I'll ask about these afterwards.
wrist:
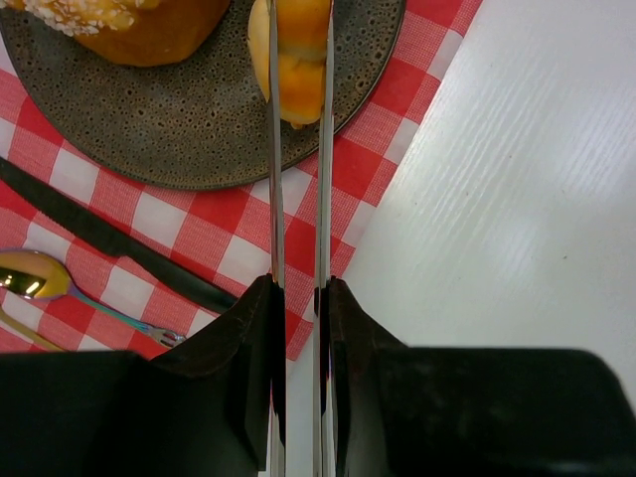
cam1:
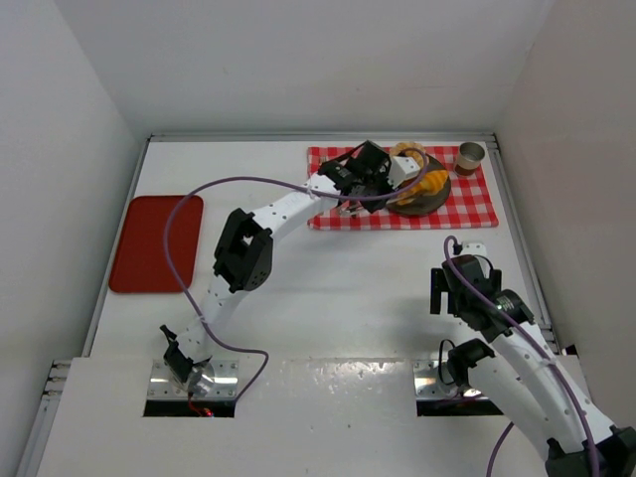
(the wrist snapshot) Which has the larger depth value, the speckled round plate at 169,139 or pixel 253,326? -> speckled round plate at 169,139
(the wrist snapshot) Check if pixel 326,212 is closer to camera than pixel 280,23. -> no
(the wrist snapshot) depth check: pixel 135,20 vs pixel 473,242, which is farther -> pixel 473,242
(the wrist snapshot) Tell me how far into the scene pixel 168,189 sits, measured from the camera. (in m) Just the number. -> 0.251
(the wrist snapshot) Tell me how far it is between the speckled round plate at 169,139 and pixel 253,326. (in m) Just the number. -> 0.183
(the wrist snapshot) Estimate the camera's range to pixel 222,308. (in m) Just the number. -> 0.257
